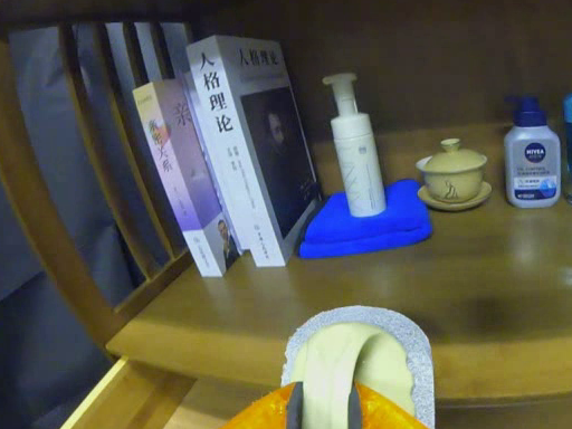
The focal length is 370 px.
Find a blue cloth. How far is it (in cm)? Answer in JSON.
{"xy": [342, 234], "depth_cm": 36.6}
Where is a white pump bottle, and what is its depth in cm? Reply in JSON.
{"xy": [352, 133], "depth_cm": 37.1}
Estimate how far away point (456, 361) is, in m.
0.21
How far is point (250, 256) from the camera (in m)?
0.41
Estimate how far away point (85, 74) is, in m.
0.27
